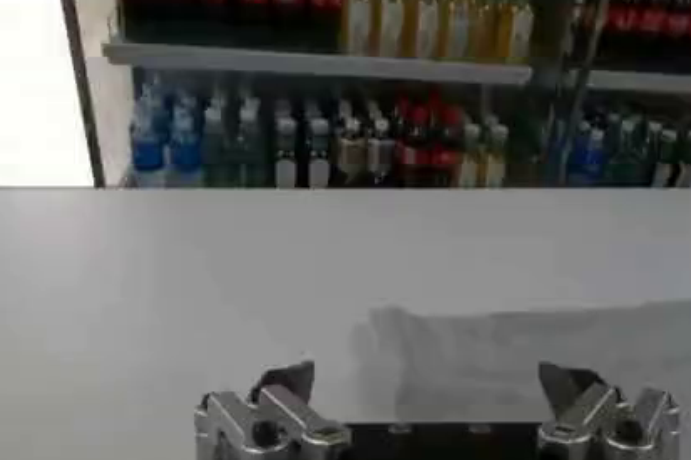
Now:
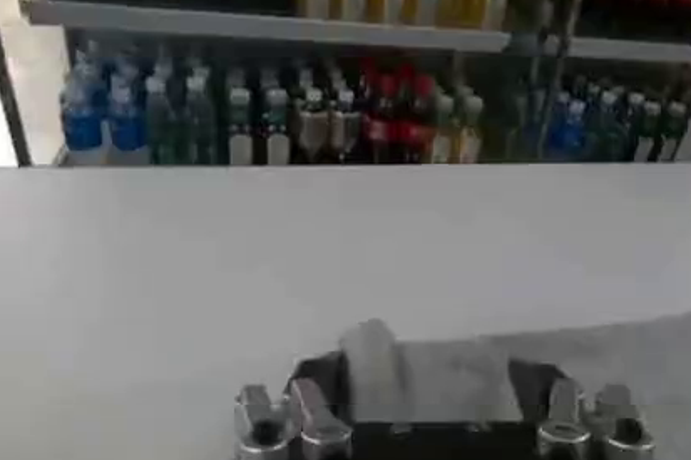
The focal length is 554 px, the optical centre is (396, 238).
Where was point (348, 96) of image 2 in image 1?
[384, 124]
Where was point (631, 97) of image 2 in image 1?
[650, 126]
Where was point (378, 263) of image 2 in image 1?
[416, 263]
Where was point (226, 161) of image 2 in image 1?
[272, 183]
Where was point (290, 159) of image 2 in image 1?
[329, 182]
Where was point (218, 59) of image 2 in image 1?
[267, 92]
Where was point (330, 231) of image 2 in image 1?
[378, 239]
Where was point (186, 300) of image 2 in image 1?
[278, 285]
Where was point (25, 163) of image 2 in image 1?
[100, 183]
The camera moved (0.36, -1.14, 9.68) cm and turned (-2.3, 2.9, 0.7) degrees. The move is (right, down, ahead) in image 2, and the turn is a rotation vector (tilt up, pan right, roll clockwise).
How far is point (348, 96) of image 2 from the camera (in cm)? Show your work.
Same point in image 1: (384, 124)
Lens distortion: small
With the camera's turn undone = (384, 124) rotated by (2.3, -2.9, -0.7) degrees = (354, 101)
Parallax in x = 354 − 348 = 6 px, too small to triangulate
Depth by eye ≈ 113.5 cm
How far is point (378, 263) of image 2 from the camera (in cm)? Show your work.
Same point in image 1: (416, 263)
Lens distortion: small
With the camera's turn undone = (416, 263) rotated by (2.3, -2.9, -0.7) degrees = (388, 241)
Parallax in y = 241 − 263 = -22 px
Pixels from centre = 241 − 238 = 3 px
Depth = (focal length × move down − pixels from centre × move ahead) / parallax = (554 × (-1.14) − 3 × 9.68) / (-22) = (-631.56 − 29.04) / (-22) = -660.6 / (-22) = 30.0 cm
